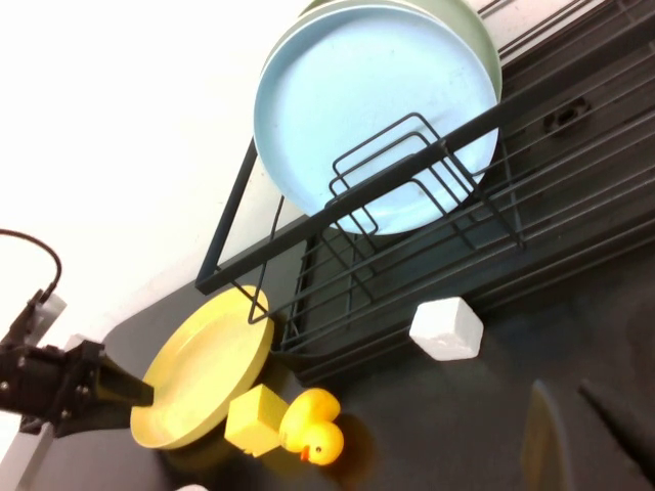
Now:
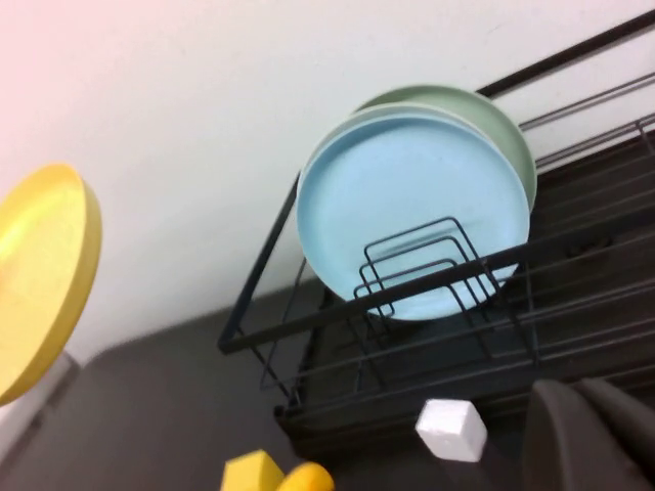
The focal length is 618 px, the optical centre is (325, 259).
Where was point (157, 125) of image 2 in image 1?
[108, 83]
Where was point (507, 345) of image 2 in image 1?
[493, 235]
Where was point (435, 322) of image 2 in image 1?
[420, 231]
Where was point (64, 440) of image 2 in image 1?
hidden
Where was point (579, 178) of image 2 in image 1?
[552, 53]
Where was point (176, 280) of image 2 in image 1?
[166, 243]
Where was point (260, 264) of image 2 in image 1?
[231, 202]
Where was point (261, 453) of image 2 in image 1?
[261, 386]
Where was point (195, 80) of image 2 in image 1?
[136, 26]
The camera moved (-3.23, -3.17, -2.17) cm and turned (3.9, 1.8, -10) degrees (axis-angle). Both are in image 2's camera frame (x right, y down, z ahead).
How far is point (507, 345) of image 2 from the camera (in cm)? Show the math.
In image 1: (493, 235)
Lens distortion: small
With the camera's turn undone = (493, 235) rotated by (-3.9, -1.8, 10) degrees = (471, 305)
Disparity in y = 305 - 345 = -40 px
Pixels from centre = 305 - 259 = 46 px
Depth = (focal length * move down - pixels from centre * move ahead) / disparity = (618 * (-3.17) - 46 * (-2.17)) / (-40) = (-1959.06 - (-99.82)) / (-40) = -1859.24 / (-40) = 46.5 cm
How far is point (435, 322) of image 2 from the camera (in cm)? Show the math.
In image 1: (420, 231)
Lens distortion: small
With the camera's turn undone = (420, 231) rotated by (-3.9, -1.8, 10) degrees = (400, 288)
Disparity in x = 400 - 435 = -35 px
Pixels from centre = 400 - 325 = 75 px
Depth = (focal length * move right - pixels from centre * move ahead) / disparity = (618 * (-3.23) - 75 * (-2.17)) / (-35) = (-1996.14 - (-162.75)) / (-35) = -1833.39 / (-35) = 52.4 cm
